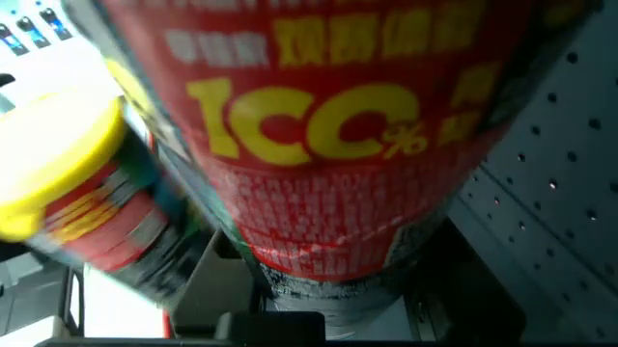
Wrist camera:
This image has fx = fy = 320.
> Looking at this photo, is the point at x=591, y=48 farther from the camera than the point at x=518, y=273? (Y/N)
N
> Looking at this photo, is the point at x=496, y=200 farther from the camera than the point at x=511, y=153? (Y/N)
Y
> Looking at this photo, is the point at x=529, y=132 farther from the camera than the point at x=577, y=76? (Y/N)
Y
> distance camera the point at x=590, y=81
135 mm
